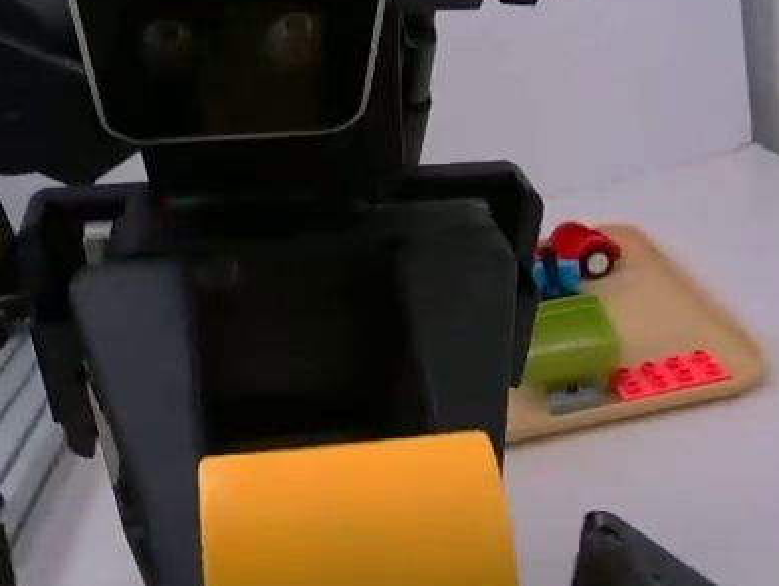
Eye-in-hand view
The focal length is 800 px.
Operator: How long is a straight line from the fingertips to the yellow block? Roughly is fine. Reply in plain English.
Robot: About 2 centimetres from the yellow block.
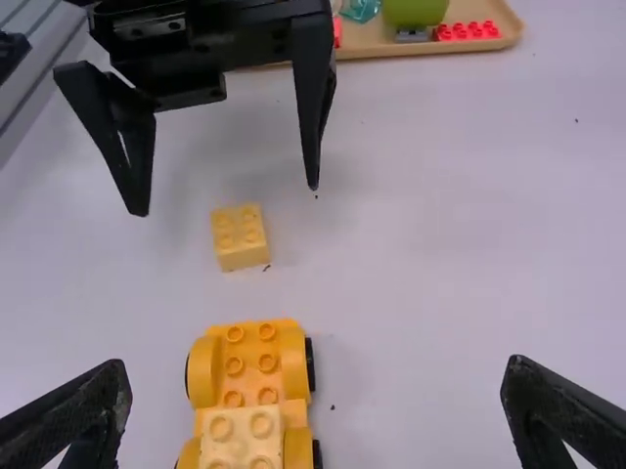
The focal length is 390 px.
Operator: How long is a straight line from the fingertips to the yellow brick at 242,439? Roughly is fine. Reply in plain English.
Robot: About 8 centimetres from the yellow brick at 242,439.
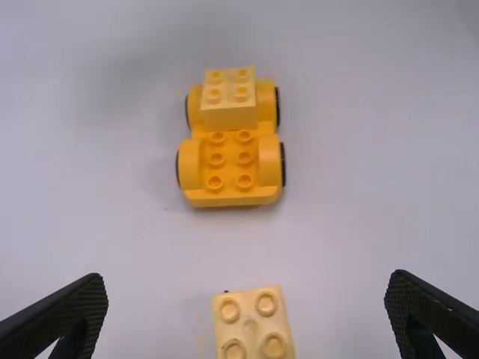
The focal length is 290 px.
Operator: How long is a straight line from the fingertips to the paler yellow block at 251,327? Roughly is fine. Reply in plain English.
Robot: About 4 centimetres from the paler yellow block at 251,327.
